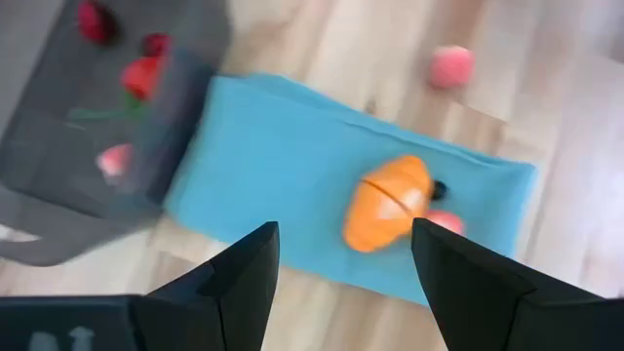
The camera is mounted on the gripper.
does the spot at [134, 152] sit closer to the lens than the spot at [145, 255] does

Yes.

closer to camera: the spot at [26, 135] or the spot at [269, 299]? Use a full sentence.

In this photo, of the spot at [26, 135] and the spot at [269, 299], the one closer to the camera is the spot at [269, 299].

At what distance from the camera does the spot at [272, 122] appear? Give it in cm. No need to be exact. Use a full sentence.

The distance between the lens and the spot at [272, 122] is 21 centimeters.

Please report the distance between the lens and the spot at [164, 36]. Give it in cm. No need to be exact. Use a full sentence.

In camera coordinates, the spot at [164, 36] has a depth of 22 centimeters.

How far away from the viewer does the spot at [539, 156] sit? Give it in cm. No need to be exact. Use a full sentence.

From the lens, the spot at [539, 156] is about 24 centimeters away.

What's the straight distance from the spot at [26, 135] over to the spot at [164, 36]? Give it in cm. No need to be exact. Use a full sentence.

A straight line from the spot at [26, 135] to the spot at [164, 36] would be 12 centimeters long.

